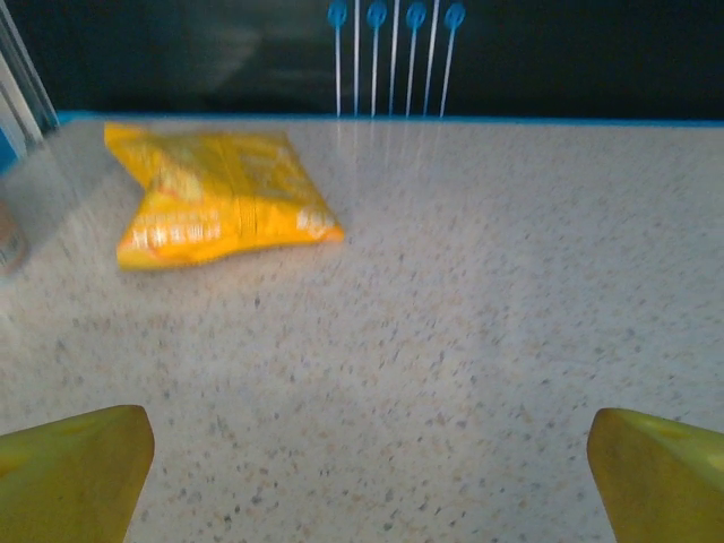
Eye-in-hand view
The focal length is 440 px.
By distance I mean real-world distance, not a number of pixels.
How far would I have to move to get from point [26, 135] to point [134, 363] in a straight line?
~35.4 cm
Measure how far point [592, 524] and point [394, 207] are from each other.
~22.5 cm
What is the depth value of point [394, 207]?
~32.8 cm
